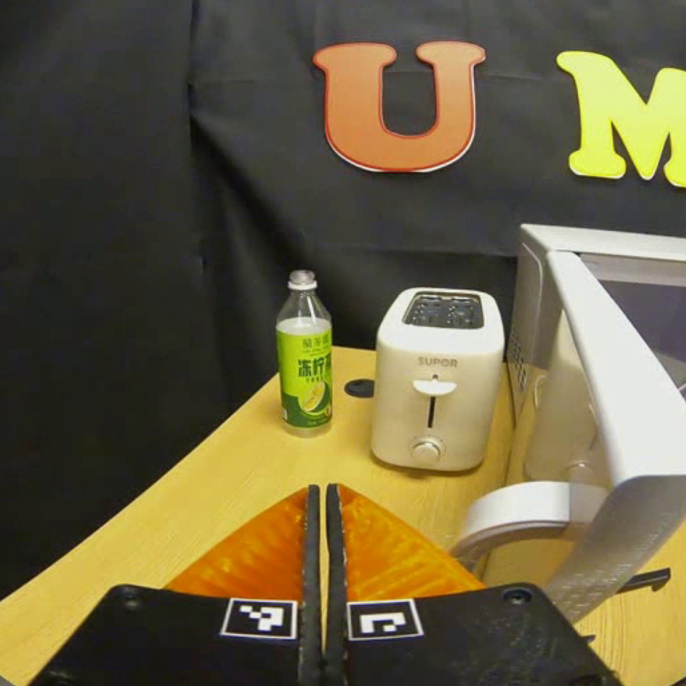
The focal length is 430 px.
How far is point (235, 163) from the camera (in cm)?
72.7
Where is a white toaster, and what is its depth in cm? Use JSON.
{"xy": [442, 331], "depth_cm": 38.2}
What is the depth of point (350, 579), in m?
0.082
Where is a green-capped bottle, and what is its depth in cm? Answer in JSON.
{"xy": [300, 324], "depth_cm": 44.1}
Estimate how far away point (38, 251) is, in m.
0.537
